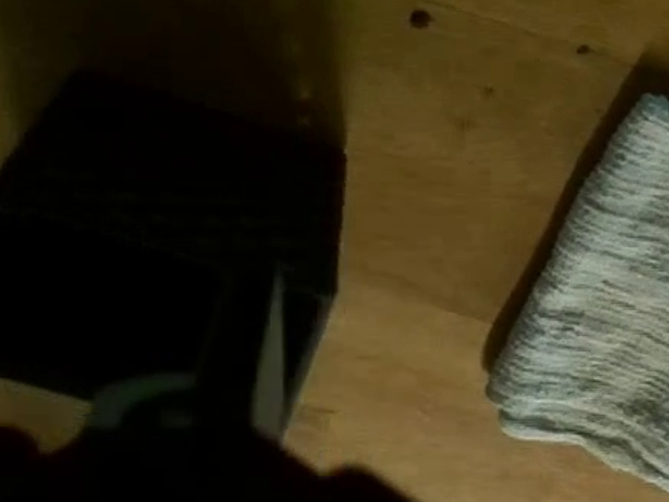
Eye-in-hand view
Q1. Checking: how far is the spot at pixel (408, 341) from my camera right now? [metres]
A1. Approx. 0.595 metres

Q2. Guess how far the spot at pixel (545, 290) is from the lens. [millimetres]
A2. Approx. 564 millimetres

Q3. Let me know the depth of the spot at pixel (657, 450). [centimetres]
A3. Approx. 60.8 centimetres

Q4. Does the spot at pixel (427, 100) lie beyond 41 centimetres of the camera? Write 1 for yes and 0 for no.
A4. 1

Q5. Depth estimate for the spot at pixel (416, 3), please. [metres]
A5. Approx. 0.503 metres

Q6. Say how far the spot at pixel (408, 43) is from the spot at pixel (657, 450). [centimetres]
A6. Approx. 26.3 centimetres

